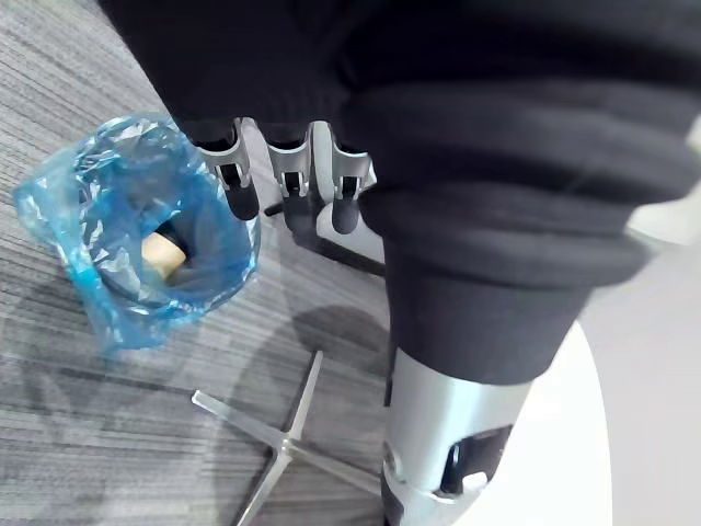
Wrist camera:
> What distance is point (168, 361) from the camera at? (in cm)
roughly 55.9 centimetres
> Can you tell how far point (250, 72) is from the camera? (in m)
roughly 0.072 metres
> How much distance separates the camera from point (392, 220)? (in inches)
roughly 2.7 inches
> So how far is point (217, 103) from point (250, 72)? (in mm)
roughly 17 millimetres
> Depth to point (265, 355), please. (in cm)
roughly 67.4 centimetres
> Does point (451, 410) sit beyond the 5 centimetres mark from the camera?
yes
